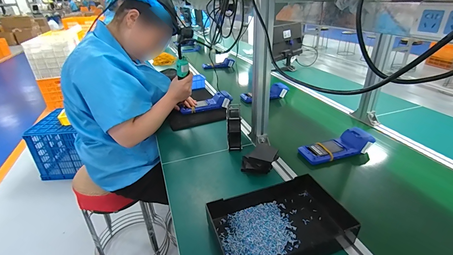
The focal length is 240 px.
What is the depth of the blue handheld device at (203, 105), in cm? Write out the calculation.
Opposite edges: (181, 106), (232, 99)
True span ~ 22.1 cm
Span in the image = sqrt((232 - 181)**2 + (106 - 99)**2) = 51 px
Depth = focal length * true span / span in the image = 240 * 22.1 / 51 = 104.0 cm
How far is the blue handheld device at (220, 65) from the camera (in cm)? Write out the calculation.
Opposite edges: (202, 65), (235, 62)
True span ~ 23.2 cm
Span in the image = sqrt((235 - 202)**2 + (65 - 62)**2) = 33 px
Depth = focal length * true span / span in the image = 240 * 23.2 / 33 = 168.7 cm
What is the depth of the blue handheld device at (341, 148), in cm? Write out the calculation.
Opposite edges: (298, 153), (375, 139)
True span ~ 23.8 cm
Span in the image = sqrt((375 - 298)**2 + (153 - 139)**2) = 78 px
Depth = focal length * true span / span in the image = 240 * 23.8 / 78 = 73.2 cm
